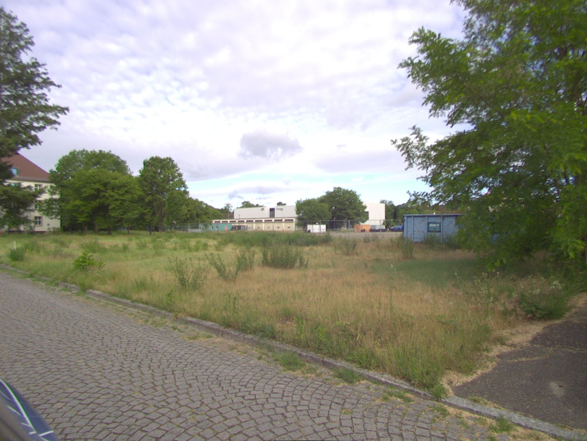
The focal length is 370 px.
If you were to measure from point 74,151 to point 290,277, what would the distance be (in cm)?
8422

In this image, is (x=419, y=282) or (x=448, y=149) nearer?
(x=419, y=282)

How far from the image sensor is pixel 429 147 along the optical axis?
9.67m

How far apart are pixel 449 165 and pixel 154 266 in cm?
1115

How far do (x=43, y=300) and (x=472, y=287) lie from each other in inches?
362

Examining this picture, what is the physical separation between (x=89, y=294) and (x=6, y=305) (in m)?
1.53

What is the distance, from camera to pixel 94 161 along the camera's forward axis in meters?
80.5

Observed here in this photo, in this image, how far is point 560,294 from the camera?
19.1ft

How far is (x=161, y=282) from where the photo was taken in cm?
1026

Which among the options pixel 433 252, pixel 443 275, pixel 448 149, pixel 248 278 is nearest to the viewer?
pixel 443 275

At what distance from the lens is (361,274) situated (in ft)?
33.4

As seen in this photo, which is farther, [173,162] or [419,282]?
[173,162]

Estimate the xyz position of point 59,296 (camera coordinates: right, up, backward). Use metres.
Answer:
(-5.55, -1.75, -8.94)

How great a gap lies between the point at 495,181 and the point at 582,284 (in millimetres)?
2491

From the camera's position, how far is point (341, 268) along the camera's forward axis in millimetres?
12128

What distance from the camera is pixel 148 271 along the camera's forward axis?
464 inches

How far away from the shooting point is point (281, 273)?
11395 mm

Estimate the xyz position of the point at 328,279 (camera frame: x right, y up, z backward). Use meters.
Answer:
(0.92, -1.51, -9.53)

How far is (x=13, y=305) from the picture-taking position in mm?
7689

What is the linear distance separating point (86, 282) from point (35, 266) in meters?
5.29

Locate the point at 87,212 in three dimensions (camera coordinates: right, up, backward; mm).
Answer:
(-33151, 1187, -60191)

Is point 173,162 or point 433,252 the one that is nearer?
point 433,252

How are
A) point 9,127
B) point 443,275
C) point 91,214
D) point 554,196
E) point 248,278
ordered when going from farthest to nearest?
1. point 91,214
2. point 9,127
3. point 248,278
4. point 443,275
5. point 554,196
